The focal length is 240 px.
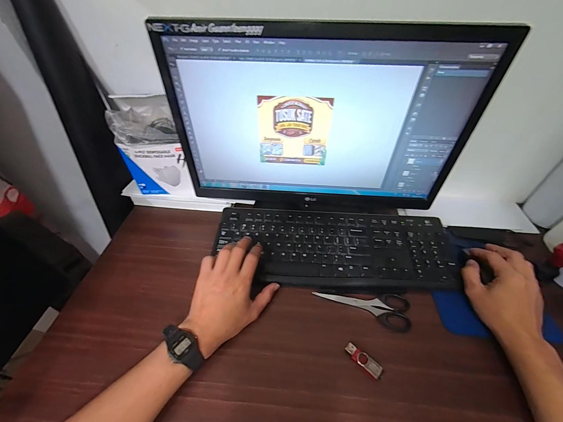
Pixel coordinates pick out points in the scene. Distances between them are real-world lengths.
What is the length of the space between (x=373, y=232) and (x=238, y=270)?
0.875 feet

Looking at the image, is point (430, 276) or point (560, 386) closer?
point (560, 386)

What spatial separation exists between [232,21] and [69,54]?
1.064 ft

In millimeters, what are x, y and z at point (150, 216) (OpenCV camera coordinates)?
(-294, 12, 548)

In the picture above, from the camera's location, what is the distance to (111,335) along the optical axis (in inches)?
14.43

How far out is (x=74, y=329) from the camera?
36.5cm

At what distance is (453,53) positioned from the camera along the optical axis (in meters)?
0.29

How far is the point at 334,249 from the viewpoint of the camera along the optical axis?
1.468 feet

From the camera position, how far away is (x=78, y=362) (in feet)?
1.14

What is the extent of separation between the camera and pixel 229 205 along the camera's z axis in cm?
52.4

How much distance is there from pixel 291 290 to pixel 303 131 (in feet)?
0.85

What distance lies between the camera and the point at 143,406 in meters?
0.27

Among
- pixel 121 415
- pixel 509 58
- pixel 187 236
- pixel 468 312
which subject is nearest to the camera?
pixel 121 415

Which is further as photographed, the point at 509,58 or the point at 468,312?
the point at 468,312

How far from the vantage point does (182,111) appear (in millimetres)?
361

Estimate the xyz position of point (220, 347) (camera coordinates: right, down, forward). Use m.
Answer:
(-0.088, 0.198, 0.353)

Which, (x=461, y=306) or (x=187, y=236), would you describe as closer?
(x=461, y=306)

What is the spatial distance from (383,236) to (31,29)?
659 mm

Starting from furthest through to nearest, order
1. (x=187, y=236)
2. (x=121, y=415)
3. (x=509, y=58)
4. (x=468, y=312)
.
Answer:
1. (x=187, y=236)
2. (x=468, y=312)
3. (x=509, y=58)
4. (x=121, y=415)

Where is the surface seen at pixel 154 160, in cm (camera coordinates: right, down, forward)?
(-23.6, -9.5, 45.3)

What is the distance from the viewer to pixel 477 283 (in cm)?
38.3

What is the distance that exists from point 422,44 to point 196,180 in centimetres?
38.8

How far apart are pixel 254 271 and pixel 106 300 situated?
0.25 metres
